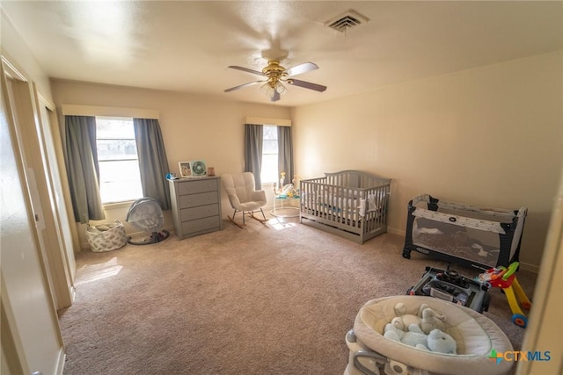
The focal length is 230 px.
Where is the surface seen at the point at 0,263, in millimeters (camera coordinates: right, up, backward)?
(-1018, -277, -832)

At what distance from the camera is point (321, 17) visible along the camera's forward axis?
5.31 ft

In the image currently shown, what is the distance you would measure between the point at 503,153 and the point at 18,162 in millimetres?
4214

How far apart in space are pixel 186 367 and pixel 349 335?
1.08 meters

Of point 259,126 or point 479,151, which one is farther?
point 259,126

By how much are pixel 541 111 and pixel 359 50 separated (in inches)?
78.4

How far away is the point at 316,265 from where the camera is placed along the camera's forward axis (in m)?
2.71

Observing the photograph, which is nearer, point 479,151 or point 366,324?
point 366,324

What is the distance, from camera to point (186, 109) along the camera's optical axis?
3.93m

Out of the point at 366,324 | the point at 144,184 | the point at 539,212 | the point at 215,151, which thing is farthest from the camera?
the point at 215,151

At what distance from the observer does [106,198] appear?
3475 millimetres

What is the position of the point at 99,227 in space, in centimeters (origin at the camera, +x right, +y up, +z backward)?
(-266, -58, -336)

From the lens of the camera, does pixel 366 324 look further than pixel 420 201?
No

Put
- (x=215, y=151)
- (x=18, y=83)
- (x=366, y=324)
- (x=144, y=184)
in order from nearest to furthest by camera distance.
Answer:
(x=366, y=324) → (x=18, y=83) → (x=144, y=184) → (x=215, y=151)

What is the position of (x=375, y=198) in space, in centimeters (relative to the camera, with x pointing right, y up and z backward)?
(138, -17, -339)

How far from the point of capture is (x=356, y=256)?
2898mm

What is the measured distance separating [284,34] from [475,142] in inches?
102

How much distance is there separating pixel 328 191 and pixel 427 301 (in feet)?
7.54

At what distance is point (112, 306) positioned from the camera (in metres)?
2.10

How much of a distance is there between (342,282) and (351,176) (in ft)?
7.47

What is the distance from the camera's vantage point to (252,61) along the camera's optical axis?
238cm

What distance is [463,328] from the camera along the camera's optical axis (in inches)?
54.9

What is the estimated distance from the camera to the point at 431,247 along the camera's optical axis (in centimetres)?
267
